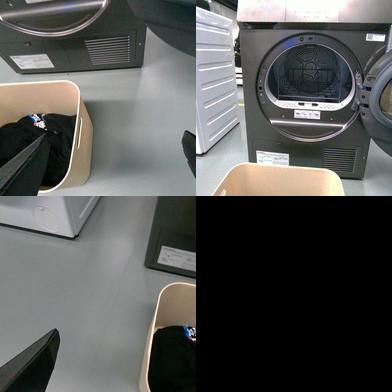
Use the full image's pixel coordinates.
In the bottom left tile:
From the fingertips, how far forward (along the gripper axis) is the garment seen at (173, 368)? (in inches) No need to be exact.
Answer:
9 in.
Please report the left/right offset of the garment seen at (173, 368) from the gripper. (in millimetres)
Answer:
Right 143 mm.
